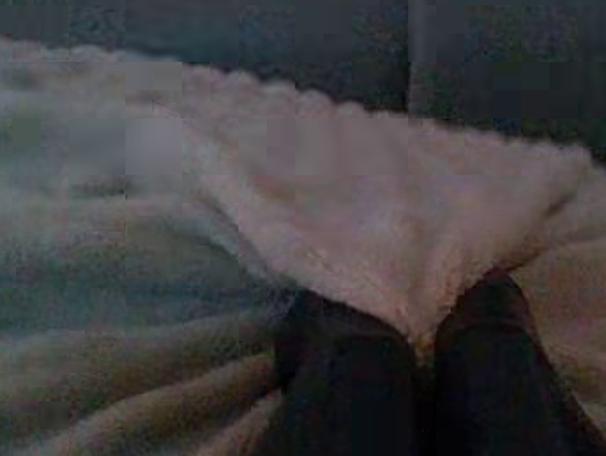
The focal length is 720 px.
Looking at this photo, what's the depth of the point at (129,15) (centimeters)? approximately 66.2 centimeters
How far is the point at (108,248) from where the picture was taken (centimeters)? approximately 11.0 centimeters
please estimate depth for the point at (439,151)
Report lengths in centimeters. approximately 14.4 centimeters
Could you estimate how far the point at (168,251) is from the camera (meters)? approximately 0.109 meters
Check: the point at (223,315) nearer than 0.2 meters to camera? yes
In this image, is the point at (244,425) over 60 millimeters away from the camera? yes
